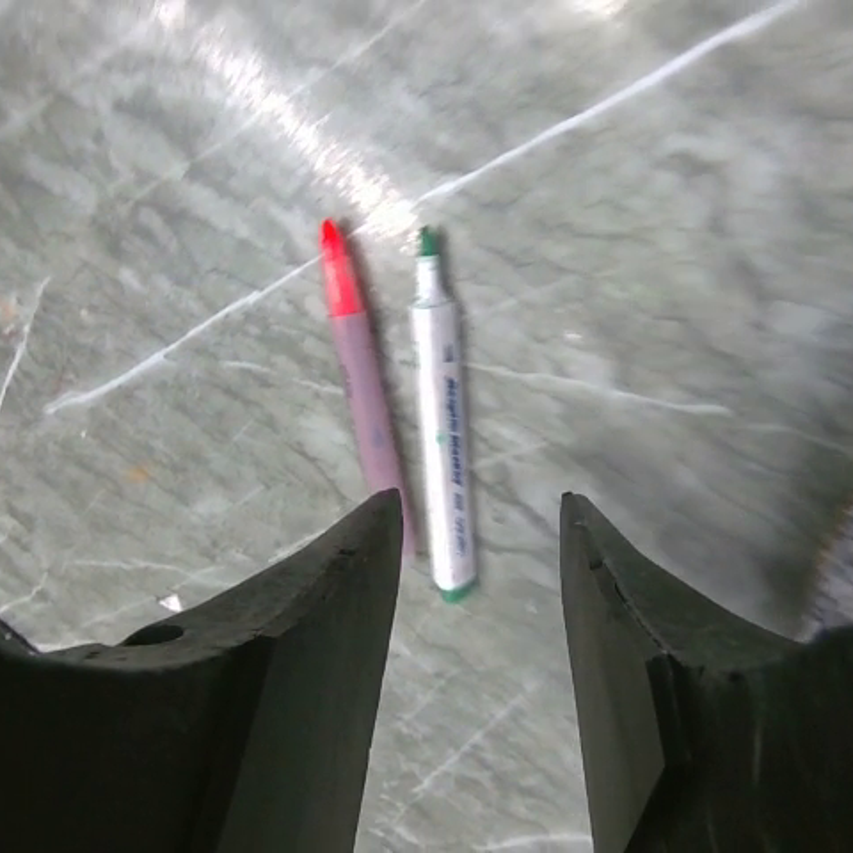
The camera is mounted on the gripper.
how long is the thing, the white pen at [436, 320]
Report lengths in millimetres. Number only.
112
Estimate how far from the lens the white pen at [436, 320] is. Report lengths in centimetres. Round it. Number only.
19
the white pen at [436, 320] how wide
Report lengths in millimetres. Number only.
13
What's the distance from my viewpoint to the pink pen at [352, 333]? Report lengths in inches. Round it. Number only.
8
